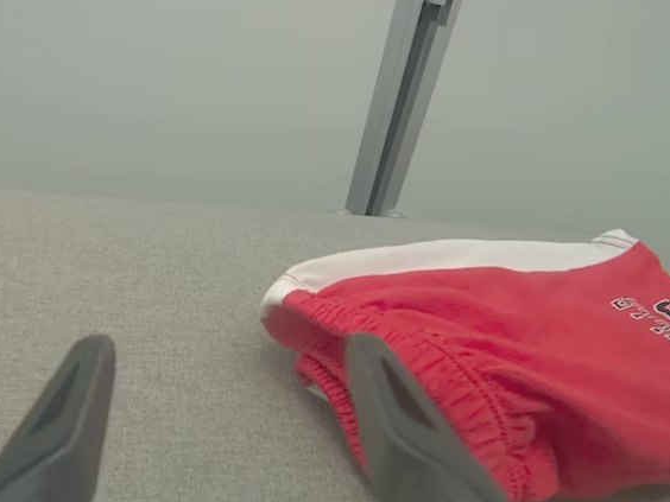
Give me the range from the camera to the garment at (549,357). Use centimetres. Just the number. 21.4
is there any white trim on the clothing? yes, along its edge
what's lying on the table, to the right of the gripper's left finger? a red and white garment
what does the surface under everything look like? flat, grey and finely textured
